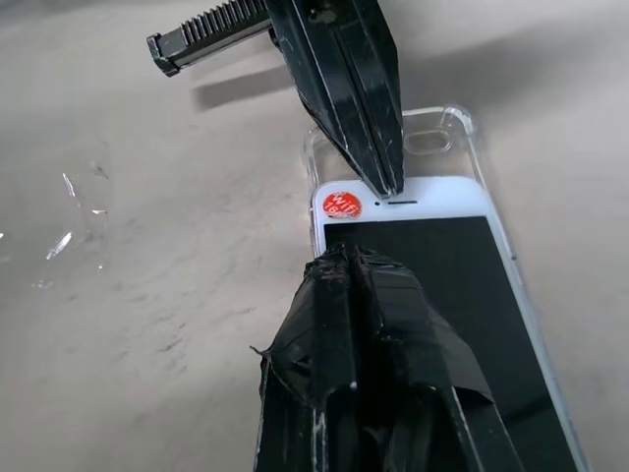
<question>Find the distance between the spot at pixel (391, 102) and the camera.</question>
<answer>Looks like 4.4 inches.</answer>
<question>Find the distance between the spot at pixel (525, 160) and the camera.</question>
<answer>Looks like 5.1 inches.</answer>
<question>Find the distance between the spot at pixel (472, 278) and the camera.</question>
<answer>Looks like 4.4 inches.</answer>
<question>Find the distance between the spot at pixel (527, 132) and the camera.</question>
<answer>Looks like 5.3 inches.</answer>
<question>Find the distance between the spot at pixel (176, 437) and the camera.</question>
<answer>Looks like 4.1 inches.</answer>
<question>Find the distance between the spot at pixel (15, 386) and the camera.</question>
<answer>Looks like 4.4 inches.</answer>
